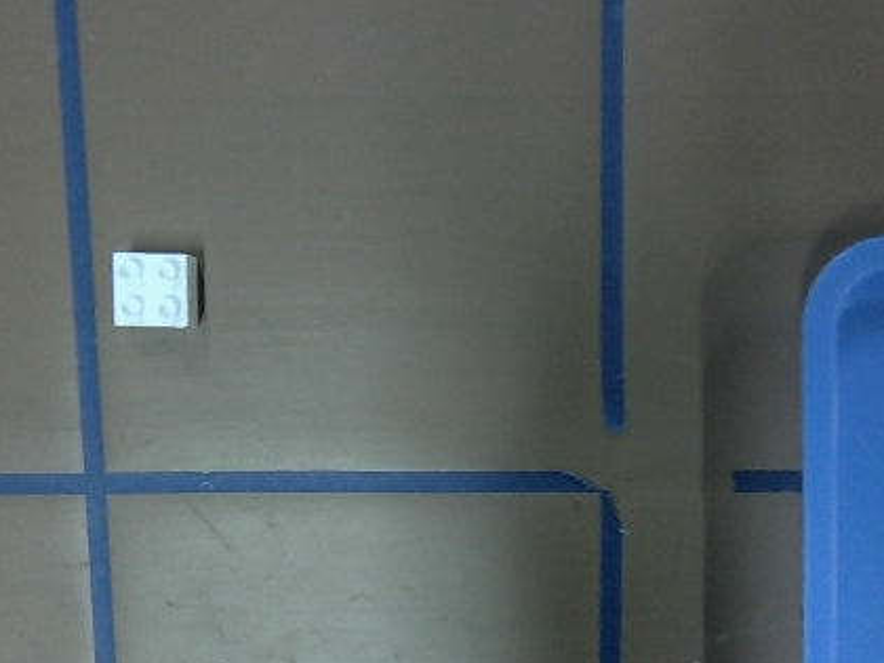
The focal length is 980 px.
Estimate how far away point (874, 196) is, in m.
0.440
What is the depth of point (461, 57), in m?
0.437
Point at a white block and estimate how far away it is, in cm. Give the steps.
Pixel: (156, 285)
Edge pixels: (114, 290), (196, 290)
Apparent size = 196 − 114 = 82 px
True size ≈ 3.6 cm
Depth = focal length × true size ÷ apparent size = 980 × 3.6 ÷ 82 = 43.0 cm
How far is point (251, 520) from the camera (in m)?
0.465
